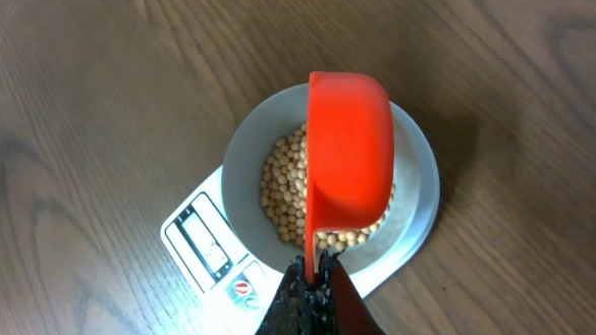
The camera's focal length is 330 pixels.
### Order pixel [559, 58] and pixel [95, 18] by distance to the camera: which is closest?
pixel [559, 58]

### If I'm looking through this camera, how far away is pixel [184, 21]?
34 centimeters

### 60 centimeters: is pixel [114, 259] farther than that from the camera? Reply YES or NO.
NO

